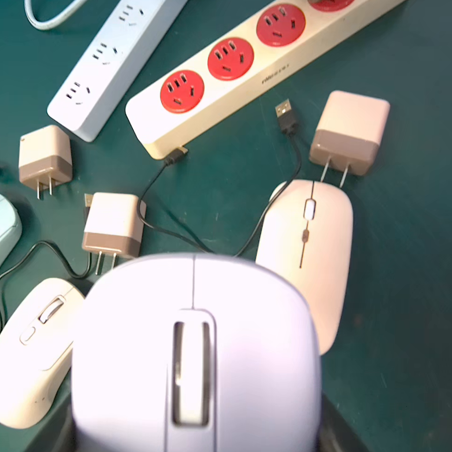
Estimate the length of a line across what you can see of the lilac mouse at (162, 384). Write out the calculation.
Real size ≈ 5.8 cm
Endpoints: (71, 384), (320, 384)
Apparent size = 320 − 71 = 249 px
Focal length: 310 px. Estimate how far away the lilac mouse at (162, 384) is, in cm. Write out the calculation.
Distance = focal length × real size ÷ apparent size = 310 × 5.8 ÷ 249 = 7.2 cm
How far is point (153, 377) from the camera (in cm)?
6.8
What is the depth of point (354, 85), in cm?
24.9
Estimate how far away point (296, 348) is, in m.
0.071
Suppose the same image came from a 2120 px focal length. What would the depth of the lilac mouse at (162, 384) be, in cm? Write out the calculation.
Distance = focal length × real size ÷ apparent size = 2120 × 5.8 ÷ 249 = 49.4 cm
